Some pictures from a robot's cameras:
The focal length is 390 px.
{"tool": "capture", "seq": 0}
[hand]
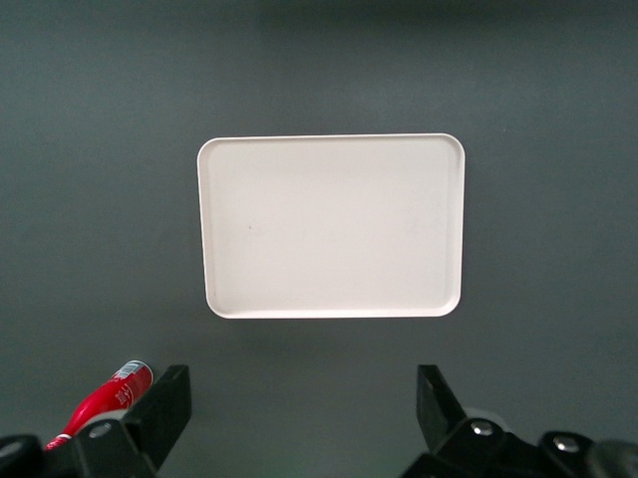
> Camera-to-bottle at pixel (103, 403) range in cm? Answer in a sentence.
It's about 50.6cm away.
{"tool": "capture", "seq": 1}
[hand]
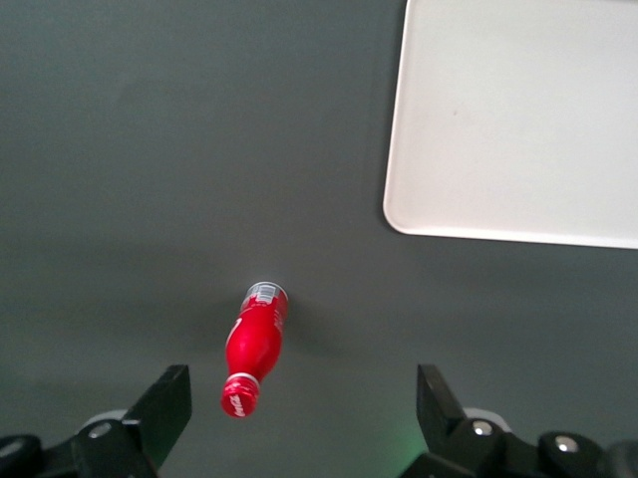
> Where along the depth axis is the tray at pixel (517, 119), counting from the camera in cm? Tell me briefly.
Roughly 41.5cm.
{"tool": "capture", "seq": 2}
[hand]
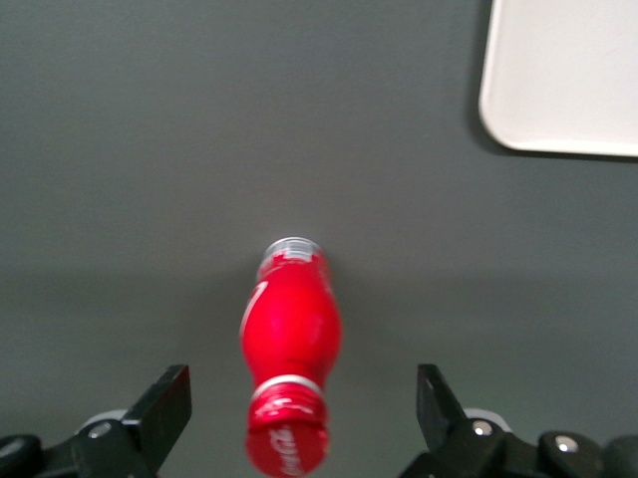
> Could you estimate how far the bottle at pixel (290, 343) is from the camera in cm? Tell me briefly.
Around 17.6cm.
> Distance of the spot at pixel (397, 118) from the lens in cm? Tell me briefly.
Close to 27.8cm.
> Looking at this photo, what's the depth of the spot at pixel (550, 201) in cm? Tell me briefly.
Close to 30.4cm.
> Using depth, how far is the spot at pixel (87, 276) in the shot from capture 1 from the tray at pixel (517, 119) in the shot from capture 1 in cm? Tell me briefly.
Roughly 52.4cm in a straight line.
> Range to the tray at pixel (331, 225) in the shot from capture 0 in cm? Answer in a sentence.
That's 55.8cm.
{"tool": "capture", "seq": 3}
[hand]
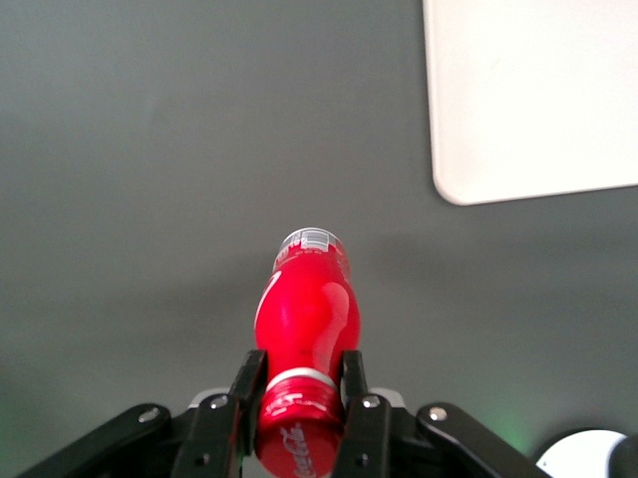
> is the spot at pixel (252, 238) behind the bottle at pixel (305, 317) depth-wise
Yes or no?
yes
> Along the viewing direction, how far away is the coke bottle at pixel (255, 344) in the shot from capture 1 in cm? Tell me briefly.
Approximately 35.7cm.
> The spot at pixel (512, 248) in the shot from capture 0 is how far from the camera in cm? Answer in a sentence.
The camera is 55.8cm from the spot at pixel (512, 248) in the shot from capture 0.
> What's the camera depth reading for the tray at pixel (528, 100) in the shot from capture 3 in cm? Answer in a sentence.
It's about 37.2cm away.
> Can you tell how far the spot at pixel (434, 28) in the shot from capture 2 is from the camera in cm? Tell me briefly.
Roughly 26.3cm.
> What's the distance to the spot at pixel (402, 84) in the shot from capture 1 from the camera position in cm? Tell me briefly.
About 40.0cm.
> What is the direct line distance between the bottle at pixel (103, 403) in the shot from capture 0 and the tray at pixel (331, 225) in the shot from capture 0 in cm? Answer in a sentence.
My estimate is 39.1cm.
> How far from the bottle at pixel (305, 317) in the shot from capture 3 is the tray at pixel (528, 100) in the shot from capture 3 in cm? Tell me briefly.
33.7cm
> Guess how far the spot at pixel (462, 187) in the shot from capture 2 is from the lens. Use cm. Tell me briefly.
Roughly 29.5cm from the viewpoint.
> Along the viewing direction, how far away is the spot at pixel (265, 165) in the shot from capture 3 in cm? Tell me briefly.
About 38.9cm.
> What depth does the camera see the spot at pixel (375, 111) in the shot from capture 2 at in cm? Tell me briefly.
Depth: 27.5cm.
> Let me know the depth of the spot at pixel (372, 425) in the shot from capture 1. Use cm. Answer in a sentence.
It's about 53.1cm away.
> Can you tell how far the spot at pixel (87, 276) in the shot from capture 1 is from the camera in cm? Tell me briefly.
Somewhere near 45.3cm.
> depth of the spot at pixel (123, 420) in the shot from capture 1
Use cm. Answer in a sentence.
I'd say 10.6cm.
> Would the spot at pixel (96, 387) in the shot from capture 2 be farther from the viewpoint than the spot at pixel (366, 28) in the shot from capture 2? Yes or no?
yes
